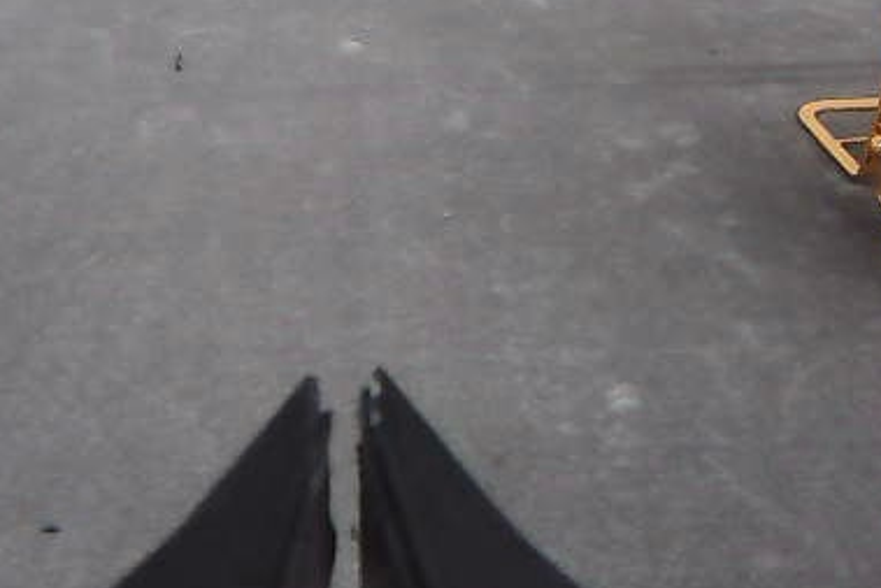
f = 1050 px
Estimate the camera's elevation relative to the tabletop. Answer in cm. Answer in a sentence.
It's 20.8 cm up.
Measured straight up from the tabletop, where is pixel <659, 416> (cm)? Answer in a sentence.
Its height is 0.0 cm.
